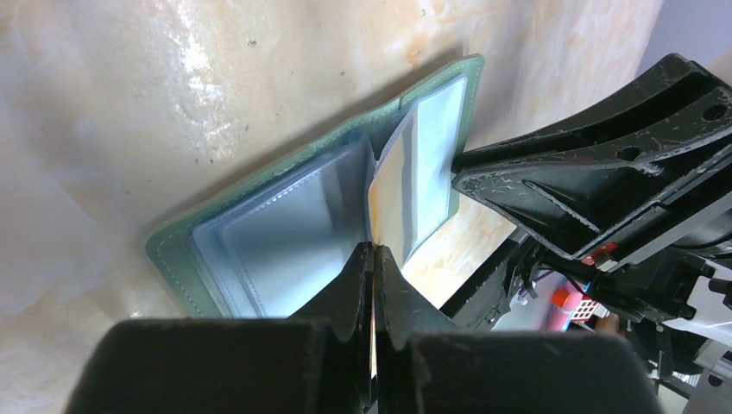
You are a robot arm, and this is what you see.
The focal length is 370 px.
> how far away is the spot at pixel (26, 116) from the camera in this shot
Its depth is about 7.4cm.
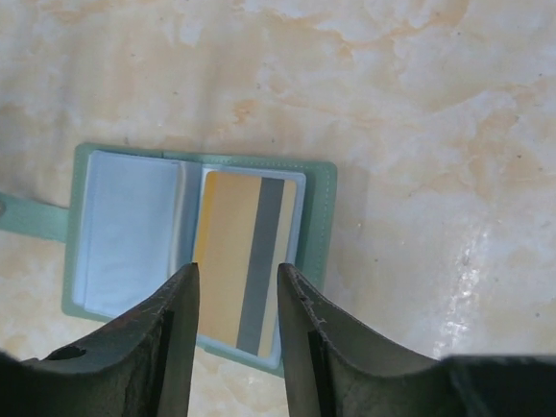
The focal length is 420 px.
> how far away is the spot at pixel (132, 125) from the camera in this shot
Its depth is about 23.8cm.
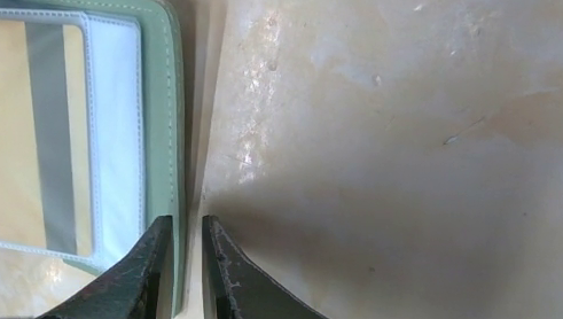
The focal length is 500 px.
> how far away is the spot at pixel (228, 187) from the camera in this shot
Its depth is about 14.5cm.
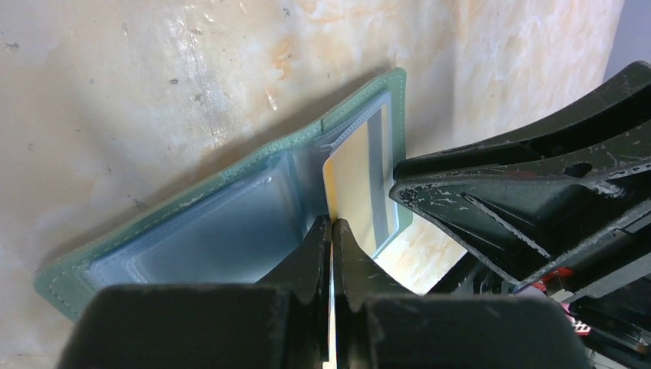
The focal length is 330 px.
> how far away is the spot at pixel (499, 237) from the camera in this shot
Its depth is about 17.1cm.
